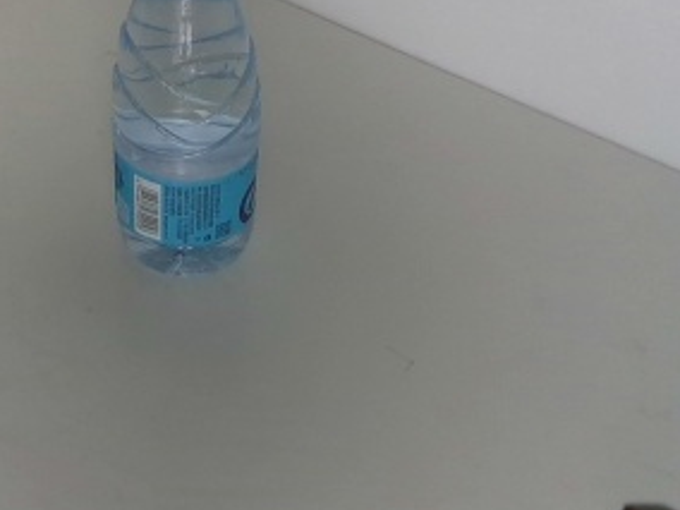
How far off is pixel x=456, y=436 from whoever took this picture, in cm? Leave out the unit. 46.5
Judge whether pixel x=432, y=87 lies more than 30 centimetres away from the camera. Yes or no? yes
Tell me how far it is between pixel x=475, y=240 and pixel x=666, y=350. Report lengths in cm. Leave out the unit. 10.5
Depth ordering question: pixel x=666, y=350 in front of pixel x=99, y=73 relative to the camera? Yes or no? yes
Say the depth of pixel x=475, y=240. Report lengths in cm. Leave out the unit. 56.0
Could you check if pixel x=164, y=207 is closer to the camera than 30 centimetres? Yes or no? no
